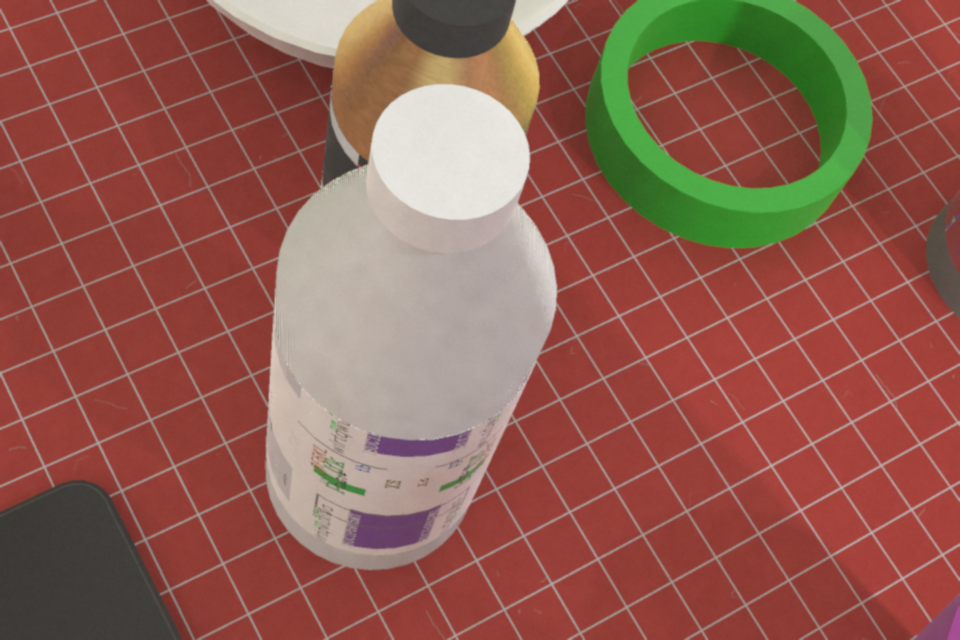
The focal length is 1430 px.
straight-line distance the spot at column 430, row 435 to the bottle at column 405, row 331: 4 cm.
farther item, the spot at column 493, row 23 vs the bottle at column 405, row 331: The spot at column 493, row 23.
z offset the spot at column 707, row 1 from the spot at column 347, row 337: 20 cm.
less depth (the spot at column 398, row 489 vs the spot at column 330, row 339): The spot at column 330, row 339.
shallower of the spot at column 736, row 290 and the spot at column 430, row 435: The spot at column 430, row 435.
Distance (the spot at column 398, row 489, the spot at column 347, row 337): 7 cm.
